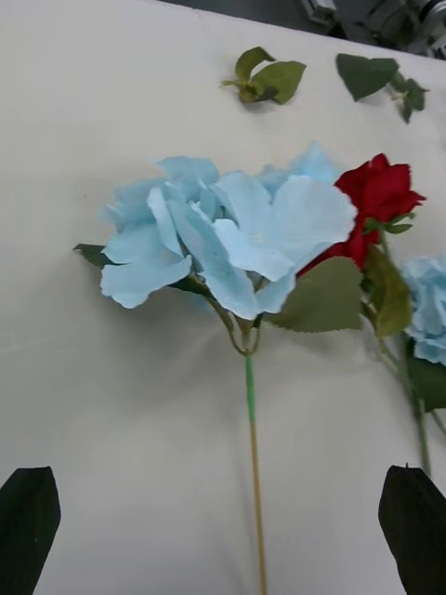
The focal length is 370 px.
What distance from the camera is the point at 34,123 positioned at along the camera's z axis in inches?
9.87

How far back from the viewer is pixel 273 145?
1.239 feet

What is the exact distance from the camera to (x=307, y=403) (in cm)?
29.0

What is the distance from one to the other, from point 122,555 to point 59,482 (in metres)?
0.053

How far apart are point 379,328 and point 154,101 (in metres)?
0.275

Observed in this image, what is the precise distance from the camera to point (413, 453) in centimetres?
33.3

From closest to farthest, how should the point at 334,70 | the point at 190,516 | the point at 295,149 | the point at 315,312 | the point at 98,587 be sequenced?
the point at 98,587, the point at 190,516, the point at 315,312, the point at 295,149, the point at 334,70

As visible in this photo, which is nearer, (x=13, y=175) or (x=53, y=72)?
(x=13, y=175)

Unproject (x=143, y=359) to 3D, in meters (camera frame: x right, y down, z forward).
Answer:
(-0.050, 0.040, 0.236)

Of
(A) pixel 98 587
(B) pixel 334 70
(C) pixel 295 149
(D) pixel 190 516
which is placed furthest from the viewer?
(B) pixel 334 70

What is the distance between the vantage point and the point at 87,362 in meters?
0.218

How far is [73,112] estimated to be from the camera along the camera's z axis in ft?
0.882

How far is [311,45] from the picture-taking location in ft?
1.618

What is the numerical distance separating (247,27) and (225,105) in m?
0.147

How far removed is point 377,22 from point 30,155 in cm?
347.5

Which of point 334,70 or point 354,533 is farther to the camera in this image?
point 334,70

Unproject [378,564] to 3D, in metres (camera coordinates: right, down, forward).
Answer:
(0.120, 0.204, 0.274)

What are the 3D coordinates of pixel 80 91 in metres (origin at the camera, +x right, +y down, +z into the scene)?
(-0.108, -0.159, 0.278)

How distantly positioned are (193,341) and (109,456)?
3.55 inches

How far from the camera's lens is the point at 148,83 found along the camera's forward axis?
316 millimetres

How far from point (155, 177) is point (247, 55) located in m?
0.187

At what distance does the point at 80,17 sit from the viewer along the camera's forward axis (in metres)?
0.302

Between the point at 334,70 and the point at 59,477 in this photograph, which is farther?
the point at 334,70
